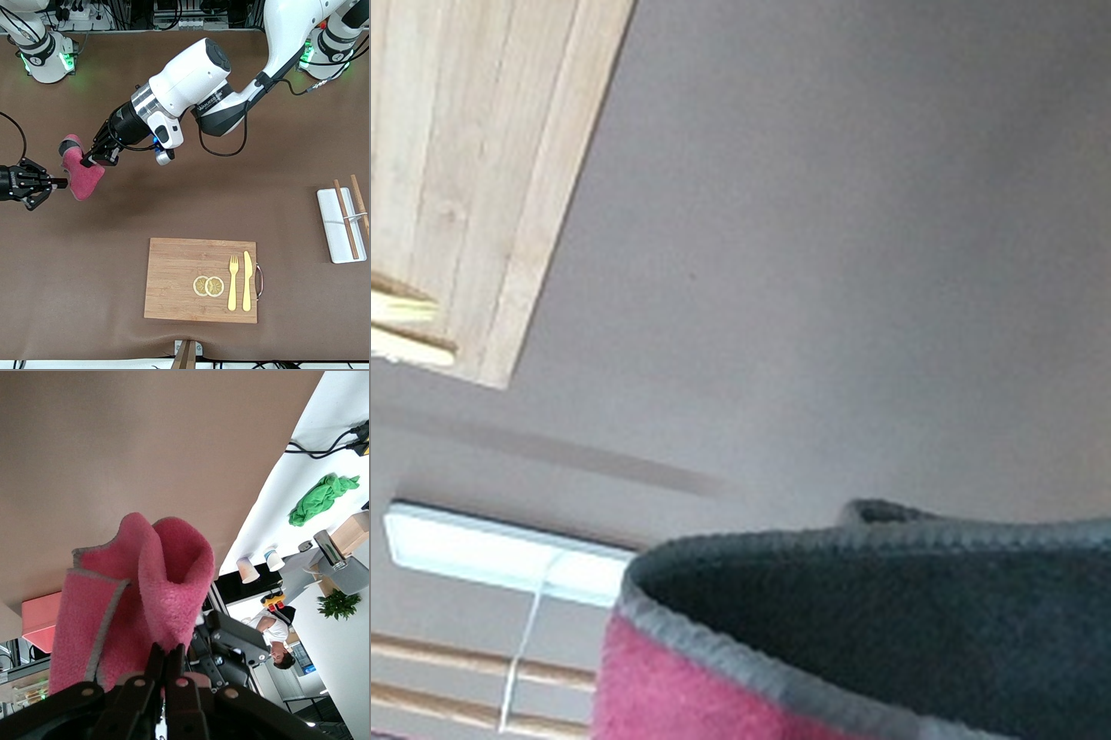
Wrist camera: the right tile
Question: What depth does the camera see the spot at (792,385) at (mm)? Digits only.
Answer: 678

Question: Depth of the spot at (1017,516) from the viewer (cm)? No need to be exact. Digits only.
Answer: 77

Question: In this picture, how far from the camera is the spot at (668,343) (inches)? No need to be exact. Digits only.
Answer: 26

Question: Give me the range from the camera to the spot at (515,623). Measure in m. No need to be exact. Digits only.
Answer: 1.09

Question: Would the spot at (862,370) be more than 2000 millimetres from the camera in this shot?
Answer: No.

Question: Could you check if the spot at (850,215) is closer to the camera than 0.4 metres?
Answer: No.

